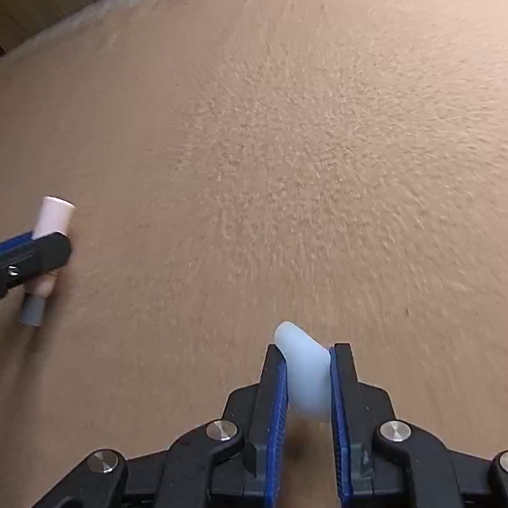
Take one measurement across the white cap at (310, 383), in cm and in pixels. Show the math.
Real size ≈ 3.4 cm
Edges: (295, 324), (320, 420)
Size in pixels = √((320 − 295)² + (420 − 324)²) = 99 px
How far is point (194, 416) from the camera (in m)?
0.159
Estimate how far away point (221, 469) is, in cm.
7.0
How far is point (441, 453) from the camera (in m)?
0.068
